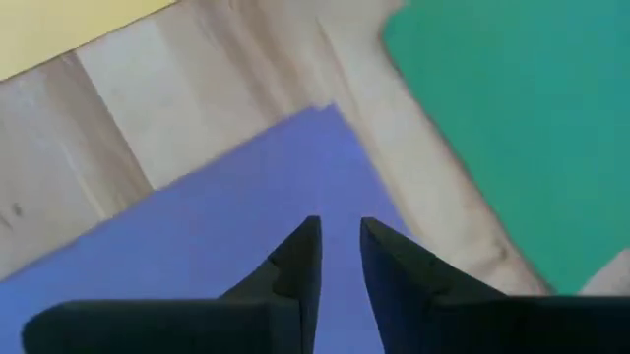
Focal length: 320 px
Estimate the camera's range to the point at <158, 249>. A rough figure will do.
18 cm

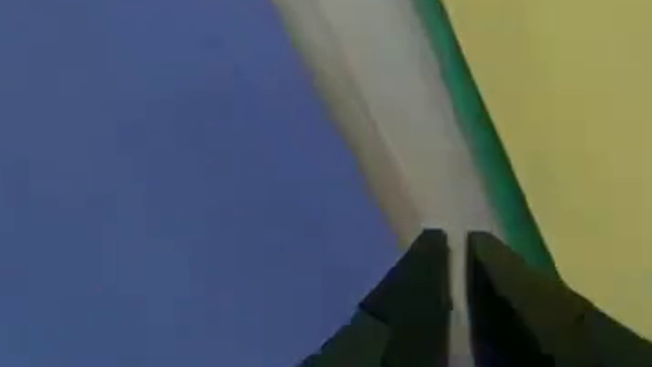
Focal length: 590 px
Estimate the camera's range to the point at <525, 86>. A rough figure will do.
15 cm

